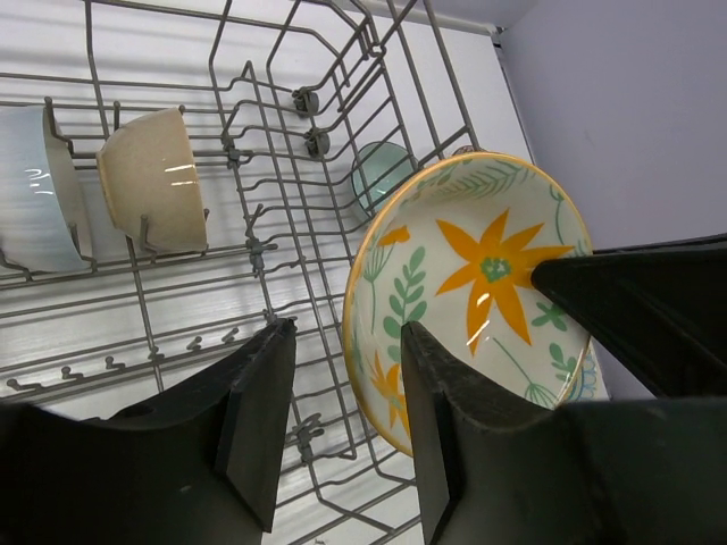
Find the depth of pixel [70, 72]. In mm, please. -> It's roughly 398 mm from the lens.
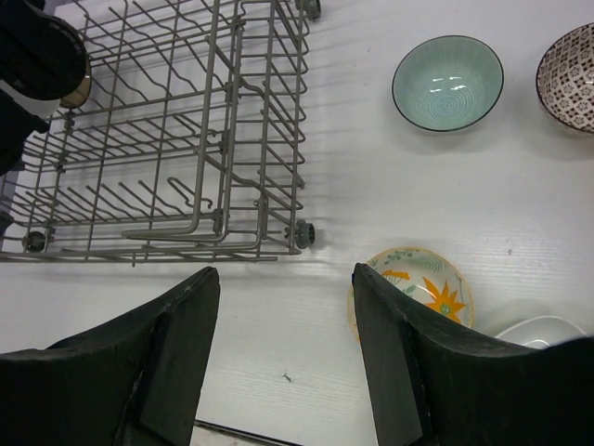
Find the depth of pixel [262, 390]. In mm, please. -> It's roughly 443 mm from the lens.
